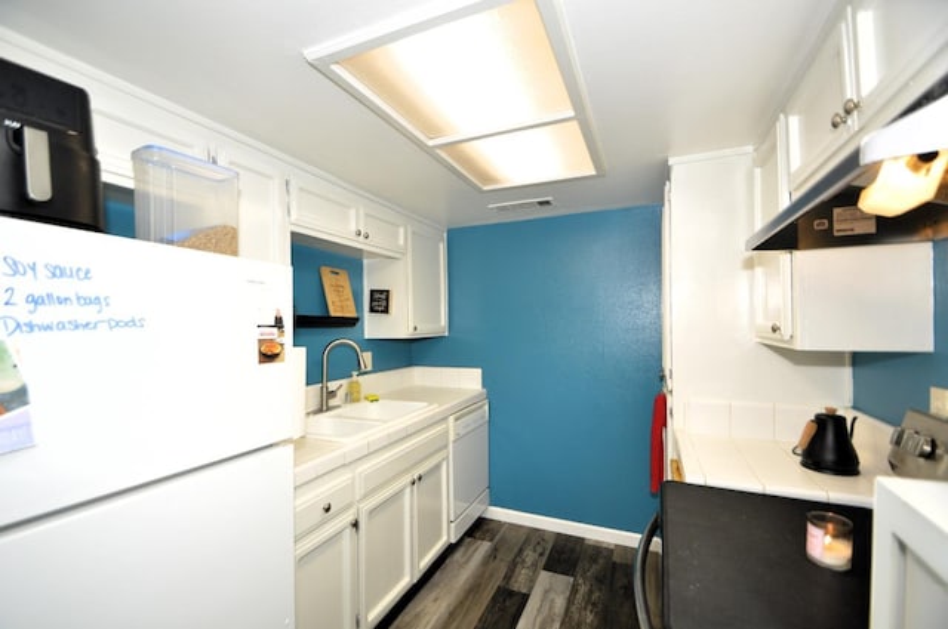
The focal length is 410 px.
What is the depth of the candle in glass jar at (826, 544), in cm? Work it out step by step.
Opposite edges: (829, 511), (829, 569)
Actual size ≈ 12.6 cm
Size in pixels = 569 − 511 = 58 px
Distance = focal length × actual size ÷ size in pixels = 410 × 12.6 ÷ 58 = 89.1 cm
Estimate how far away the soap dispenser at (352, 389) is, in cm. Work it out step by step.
Opposite edges: (354, 372), (354, 403)
Actual size ≈ 18.9 cm
Size in pixels = 403 − 372 = 31 px
Distance = focal length × actual size ÷ size in pixels = 410 × 18.9 ÷ 31 = 250.0 cm
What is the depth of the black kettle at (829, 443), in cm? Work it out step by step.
Opposite edges: (830, 412), (830, 474)
Actual size ≈ 20.8 cm
Size in pixels = 474 − 412 = 62 px
Distance = focal length × actual size ÷ size in pixels = 410 × 20.8 ÷ 62 = 137.5 cm
